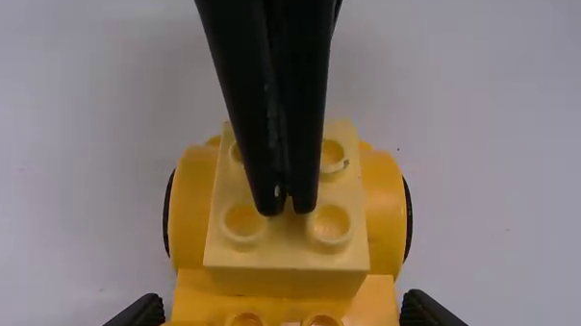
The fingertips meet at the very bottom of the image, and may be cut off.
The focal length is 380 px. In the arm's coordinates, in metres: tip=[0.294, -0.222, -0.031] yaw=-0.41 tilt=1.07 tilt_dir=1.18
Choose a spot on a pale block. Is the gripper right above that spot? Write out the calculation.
Pale block: at (289, 254)
Spot straight below the gripper: (283, 313)
Offset right in the picture ≈ 0.002 m
Offset up in the picture ≈ 0.003 m
Picture right, in the arm's axes = (cos(yaw), sin(yaw)) = (cos(-0.41), sin(-0.41)) = (0.917, -0.399)
Picture up, in the arm's axes = (-sin(yaw), cos(yaw)) = (0.399, 0.917)
Move = offset right × picture right + offset up × picture up = 0.002 × (0.917, -0.399) + 0.003 × (0.399, 0.917) = (0.003, 0.002) m
New position = tip + move = (0.294, -0.222) + (0.003, 0.002) = (0.297, -0.220) m
Length of the move = √(0.003² + 0.002²) = 0.004 m
Lined up (within 0.02 m)? 0.004 < 0.02, so yes
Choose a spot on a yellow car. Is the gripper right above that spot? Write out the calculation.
Yellow car: at (193, 207)
Spot straight below the gripper: (283, 313)
Offset right in the picture ≈ -0.020 m
Offset up in the picture ≈ 0.018 m
Picture right, in the arm's axes = (cos(yaw), sin(yaw)) = (cos(-0.41), sin(-0.41)) = (0.917, -0.399)
Picture up, in the arm's axes = (-sin(yaw), cos(yaw)) = (0.399, 0.917)
Move = offset right × picture right + offset up × picture up = -0.020 × (0.917, -0.399) + 0.018 × (0.399, 0.917) = (-0.011, 0.024) m
New position = tip + move = (0.294, -0.222) + (-0.011, 0.024) = (0.283, -0.198) m
Length of the move = √((-0.011)² + 0.024²) = 0.026 m
Lined up (within 0.02 m)? 0.026 ≥ 0.02, so no
